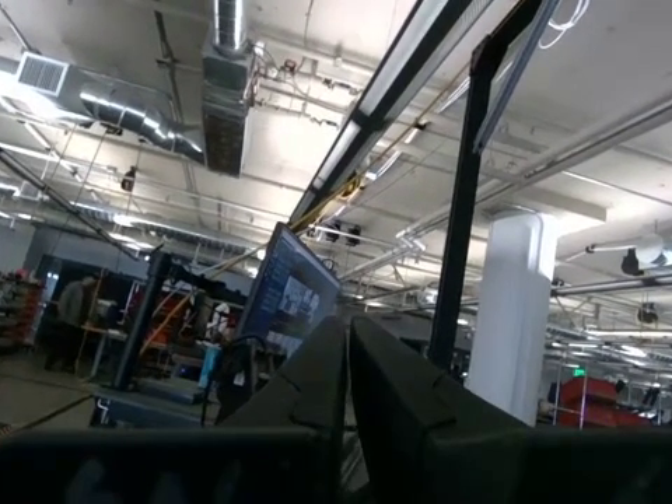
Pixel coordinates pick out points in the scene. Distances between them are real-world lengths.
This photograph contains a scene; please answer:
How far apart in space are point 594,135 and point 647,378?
377.6cm

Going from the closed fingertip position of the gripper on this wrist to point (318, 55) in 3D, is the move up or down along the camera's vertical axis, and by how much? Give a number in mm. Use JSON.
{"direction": "up", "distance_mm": 1068}

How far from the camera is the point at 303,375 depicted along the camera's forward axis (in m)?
0.07

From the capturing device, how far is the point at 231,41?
6.998 ft

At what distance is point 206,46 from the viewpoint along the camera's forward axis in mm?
2194

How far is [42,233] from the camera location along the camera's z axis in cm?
466.5

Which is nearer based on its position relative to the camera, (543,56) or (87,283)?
(543,56)

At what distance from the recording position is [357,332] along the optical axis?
94 millimetres

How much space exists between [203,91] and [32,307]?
11.325 feet

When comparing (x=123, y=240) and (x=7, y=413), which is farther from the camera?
(x=123, y=240)

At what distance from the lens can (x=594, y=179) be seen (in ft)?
10.30

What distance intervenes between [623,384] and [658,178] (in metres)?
2.97

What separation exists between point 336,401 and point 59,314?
5349 mm

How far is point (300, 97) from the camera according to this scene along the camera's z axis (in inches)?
103.69

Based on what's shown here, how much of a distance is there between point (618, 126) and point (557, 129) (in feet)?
0.99

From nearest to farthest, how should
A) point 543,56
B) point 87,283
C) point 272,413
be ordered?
point 272,413, point 543,56, point 87,283

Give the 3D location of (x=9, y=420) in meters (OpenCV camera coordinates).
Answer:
(-2.482, 1.281, 3.235)

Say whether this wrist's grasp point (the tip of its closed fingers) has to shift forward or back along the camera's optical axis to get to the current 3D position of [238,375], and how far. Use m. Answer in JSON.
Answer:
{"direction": "forward", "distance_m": 0.464}

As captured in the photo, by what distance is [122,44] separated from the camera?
2587 millimetres

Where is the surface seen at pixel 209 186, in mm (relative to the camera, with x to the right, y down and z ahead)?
(-1238, -631, 4334)

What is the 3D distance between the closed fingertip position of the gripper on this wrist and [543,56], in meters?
2.49

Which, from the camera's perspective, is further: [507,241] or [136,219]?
[136,219]

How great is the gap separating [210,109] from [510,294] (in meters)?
2.45

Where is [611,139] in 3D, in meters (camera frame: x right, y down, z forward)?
(1.436, -0.591, 2.465)

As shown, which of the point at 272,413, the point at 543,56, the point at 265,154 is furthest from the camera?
the point at 265,154

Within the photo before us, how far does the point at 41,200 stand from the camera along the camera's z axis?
4613 millimetres

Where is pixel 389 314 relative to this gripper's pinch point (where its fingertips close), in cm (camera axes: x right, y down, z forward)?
(55.2, 63.9, 472.9)
